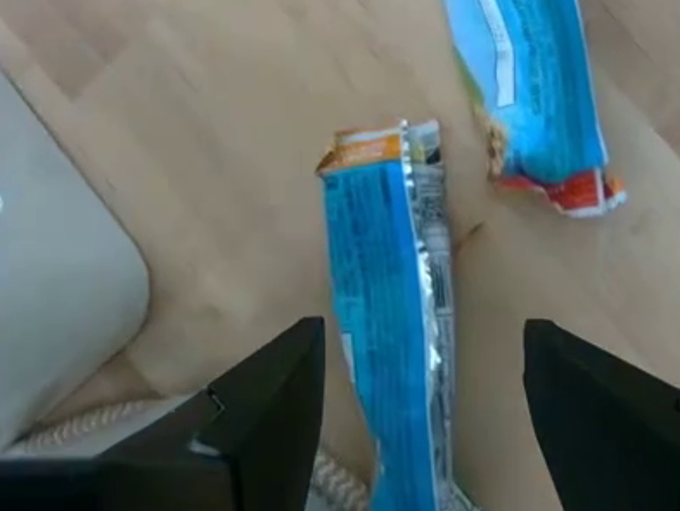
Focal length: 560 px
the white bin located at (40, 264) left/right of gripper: left
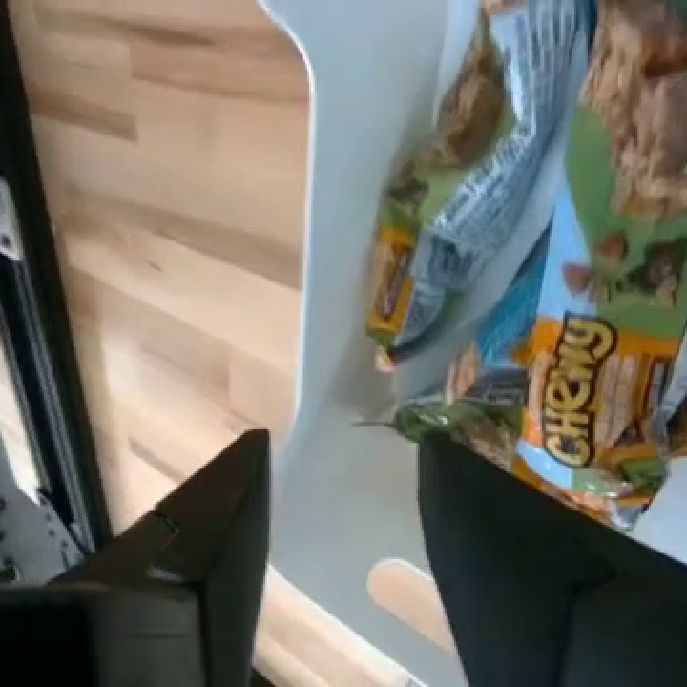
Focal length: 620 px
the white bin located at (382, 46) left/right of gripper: right
